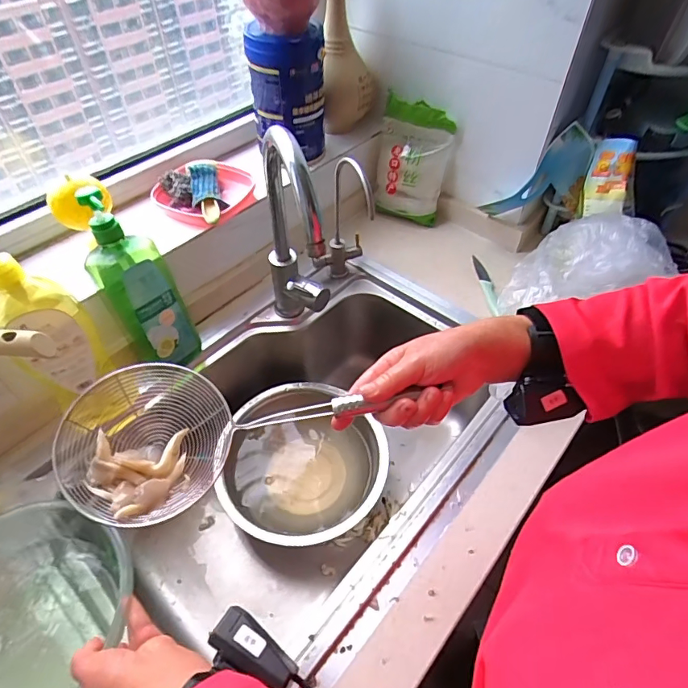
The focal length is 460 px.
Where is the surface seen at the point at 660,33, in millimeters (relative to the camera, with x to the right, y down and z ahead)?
(472, -463, 689)

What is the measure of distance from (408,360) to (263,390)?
1.556 ft

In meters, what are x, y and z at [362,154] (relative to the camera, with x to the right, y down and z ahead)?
(0.035, -0.368, 0.896)

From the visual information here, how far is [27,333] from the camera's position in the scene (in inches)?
18.91

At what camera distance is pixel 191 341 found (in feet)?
2.322

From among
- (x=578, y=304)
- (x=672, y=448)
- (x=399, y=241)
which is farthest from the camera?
(x=399, y=241)

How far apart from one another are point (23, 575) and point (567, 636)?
557 mm

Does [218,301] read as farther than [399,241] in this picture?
No

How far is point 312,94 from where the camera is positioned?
0.767 m

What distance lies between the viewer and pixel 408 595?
0.525 metres

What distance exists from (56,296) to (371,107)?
2.067ft

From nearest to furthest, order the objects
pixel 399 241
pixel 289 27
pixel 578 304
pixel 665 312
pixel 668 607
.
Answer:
pixel 668 607, pixel 665 312, pixel 578 304, pixel 289 27, pixel 399 241

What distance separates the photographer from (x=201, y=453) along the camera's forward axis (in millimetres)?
440

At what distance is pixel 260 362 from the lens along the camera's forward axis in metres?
0.809

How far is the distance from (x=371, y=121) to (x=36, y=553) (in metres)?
0.856

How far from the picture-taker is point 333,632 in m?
0.500

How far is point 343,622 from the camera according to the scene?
1.652ft

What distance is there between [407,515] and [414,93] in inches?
37.46

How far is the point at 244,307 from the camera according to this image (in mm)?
835

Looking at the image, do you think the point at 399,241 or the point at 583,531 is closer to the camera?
the point at 583,531

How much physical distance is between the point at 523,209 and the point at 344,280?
357 millimetres

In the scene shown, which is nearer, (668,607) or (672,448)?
(668,607)

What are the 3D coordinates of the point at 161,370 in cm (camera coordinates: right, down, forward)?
(-17.7, 2.6, 44.7)
